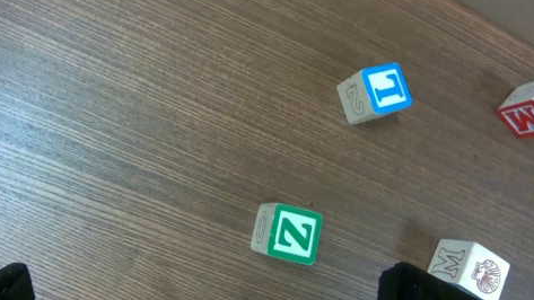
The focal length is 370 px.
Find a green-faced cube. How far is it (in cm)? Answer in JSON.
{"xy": [286, 232], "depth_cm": 20.8}
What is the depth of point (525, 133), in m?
0.282
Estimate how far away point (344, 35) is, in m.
0.277
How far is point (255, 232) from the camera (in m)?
0.233
